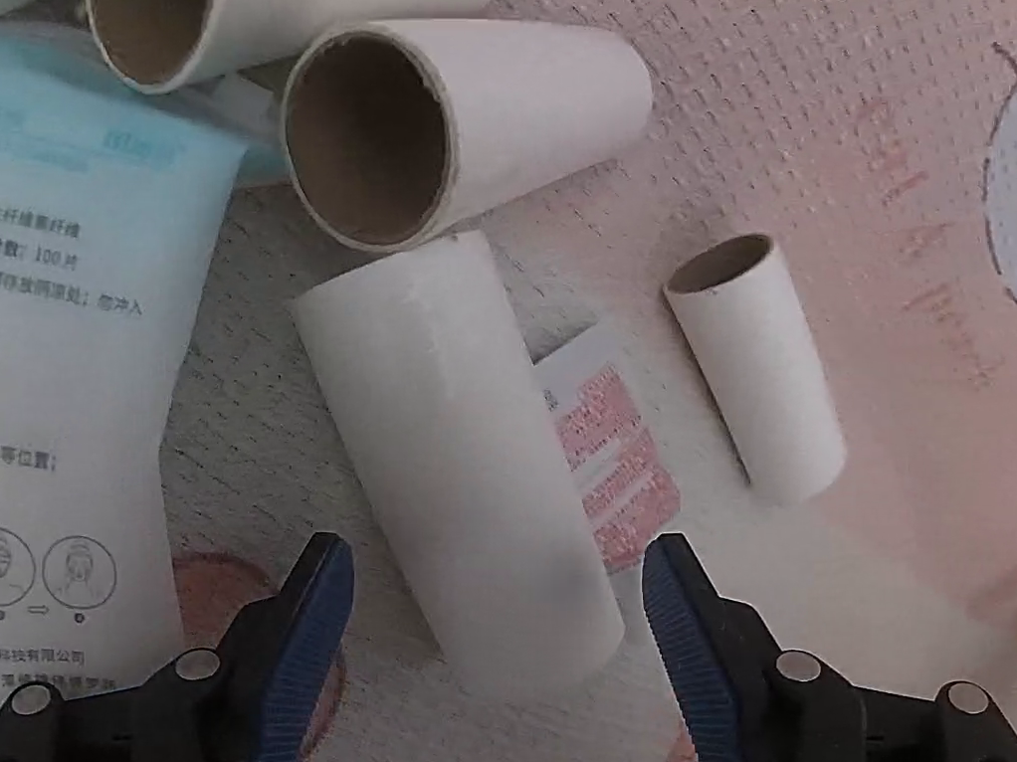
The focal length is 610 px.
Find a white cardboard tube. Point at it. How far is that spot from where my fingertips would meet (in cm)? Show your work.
Where the fingertips would meet: at (508, 549), depth ≈ 13.1 cm
White cardboard tube: at (411, 340), depth ≈ 11.1 cm
Ahead = object depth - fingertip depth = 11.1 - 13.1 = -2.0 cm
Right of the fingertips ≈ -1.8 cm
Down from the fingertips ≈ -4.4 cm
Total distance = √(ahead² + right² + down²) = √((-2.0)² + (-1.8)² + (-4.4)²) = 5.2 cm
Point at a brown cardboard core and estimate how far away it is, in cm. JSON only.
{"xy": [367, 84], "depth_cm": 10.2}
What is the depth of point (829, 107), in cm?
17.7
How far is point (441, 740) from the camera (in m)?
0.14
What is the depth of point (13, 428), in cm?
6.0
